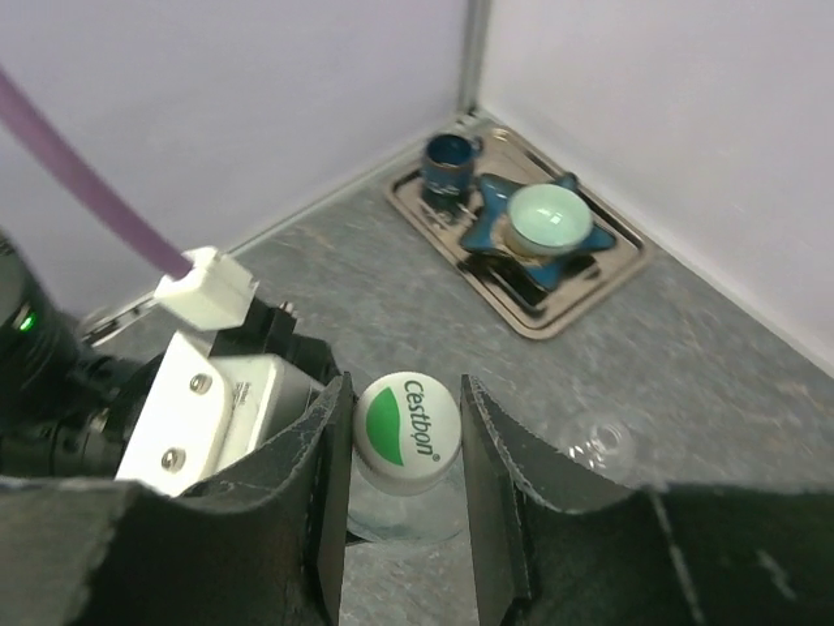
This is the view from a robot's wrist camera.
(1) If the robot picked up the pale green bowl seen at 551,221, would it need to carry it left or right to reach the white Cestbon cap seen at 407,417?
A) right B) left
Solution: B)
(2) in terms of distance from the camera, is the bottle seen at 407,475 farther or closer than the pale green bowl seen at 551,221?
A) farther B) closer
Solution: B)
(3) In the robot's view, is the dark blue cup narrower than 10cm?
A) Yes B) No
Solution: A)
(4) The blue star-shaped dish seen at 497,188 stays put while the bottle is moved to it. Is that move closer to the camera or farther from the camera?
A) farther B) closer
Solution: A)
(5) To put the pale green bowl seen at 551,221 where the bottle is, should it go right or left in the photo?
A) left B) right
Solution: A)
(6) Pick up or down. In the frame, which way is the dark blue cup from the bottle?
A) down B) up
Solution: B)
